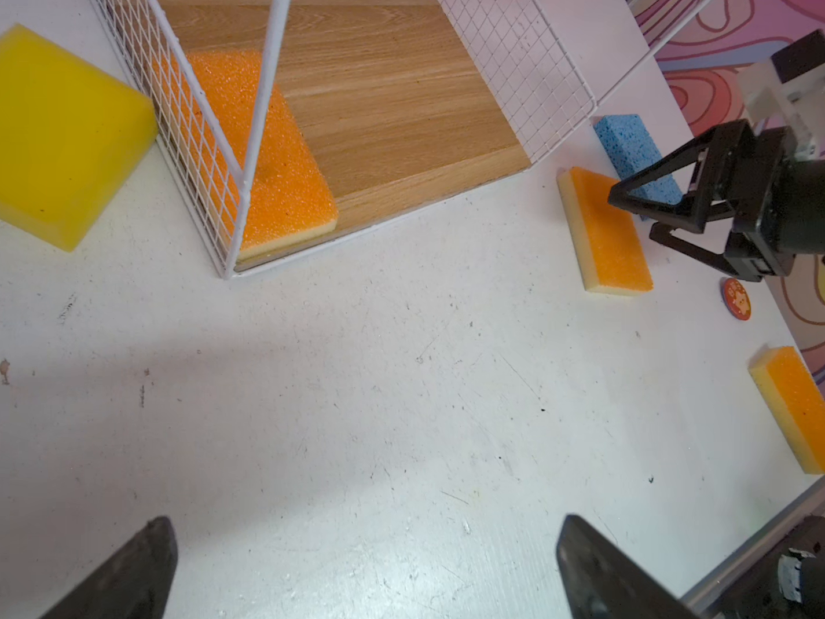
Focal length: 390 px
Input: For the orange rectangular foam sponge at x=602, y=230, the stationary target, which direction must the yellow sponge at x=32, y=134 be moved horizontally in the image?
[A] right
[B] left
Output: [A] right
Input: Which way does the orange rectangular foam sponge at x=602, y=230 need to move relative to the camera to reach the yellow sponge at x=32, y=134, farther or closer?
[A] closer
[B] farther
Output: [A] closer
